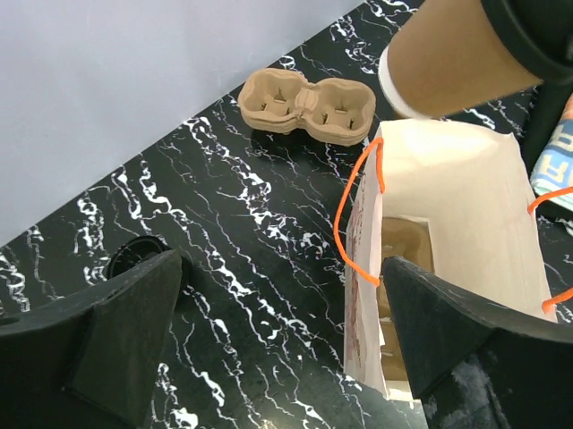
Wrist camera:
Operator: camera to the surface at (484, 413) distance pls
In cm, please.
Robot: It's roughly 7.7cm from the lens.
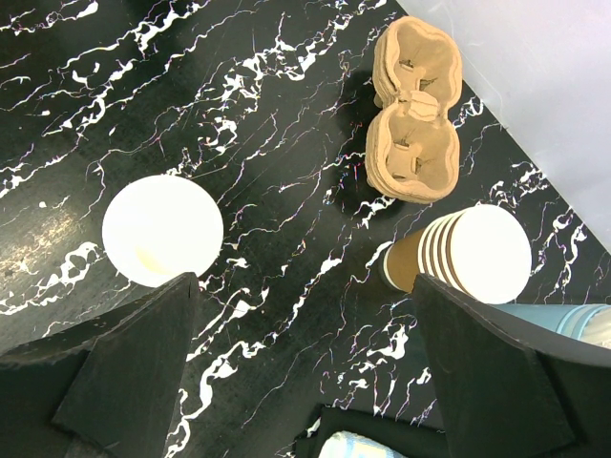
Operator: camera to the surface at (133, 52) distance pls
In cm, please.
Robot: It's roughly 39.2cm from the lens.
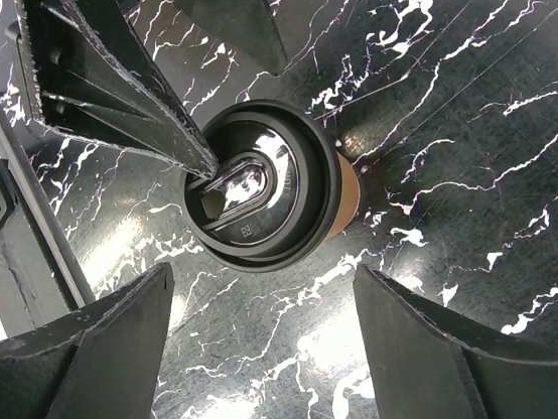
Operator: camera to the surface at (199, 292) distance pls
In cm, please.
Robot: It's roughly 33.8cm from the lens.
